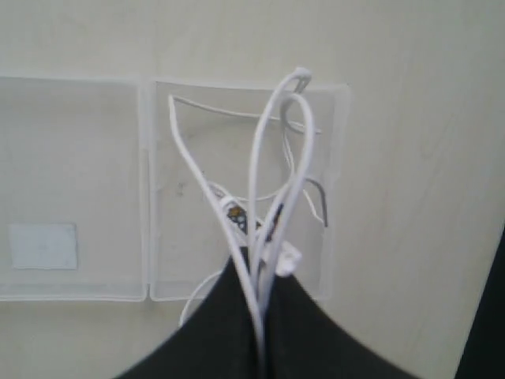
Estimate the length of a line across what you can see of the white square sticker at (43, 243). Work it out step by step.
Real size ≈ 2.5 cm
Edges: (43, 223), (43, 269)
Size in the image = 269 - 223 = 46 px
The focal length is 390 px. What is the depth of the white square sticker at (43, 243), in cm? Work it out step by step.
Distance from the camera = focal length · real size / size in the image = 390 · 2.5 / 46 = 21.2 cm
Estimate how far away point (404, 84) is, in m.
0.198
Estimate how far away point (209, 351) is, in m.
0.066
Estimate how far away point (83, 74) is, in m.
0.181
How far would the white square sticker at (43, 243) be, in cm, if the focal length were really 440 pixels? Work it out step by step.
Distance from the camera = focal length · real size / size in the image = 440 · 2.5 / 46 = 23.9 cm
